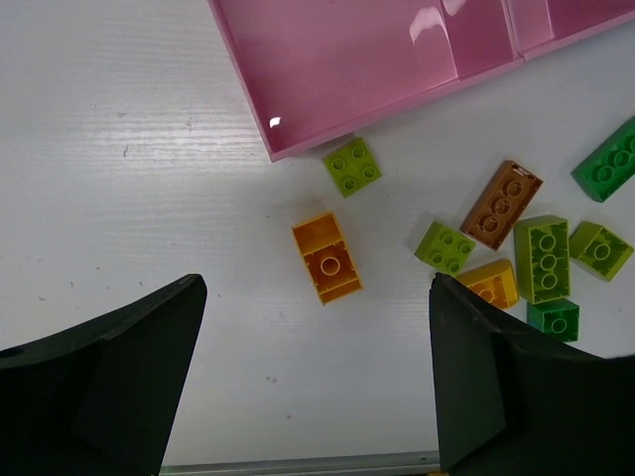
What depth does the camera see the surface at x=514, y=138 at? 11.6 inches.
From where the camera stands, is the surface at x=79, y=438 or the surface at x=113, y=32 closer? The surface at x=79, y=438.
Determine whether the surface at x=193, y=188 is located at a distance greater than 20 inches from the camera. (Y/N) N.
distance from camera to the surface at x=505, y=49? 8.6 inches.
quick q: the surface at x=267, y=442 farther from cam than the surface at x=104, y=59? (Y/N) Y.
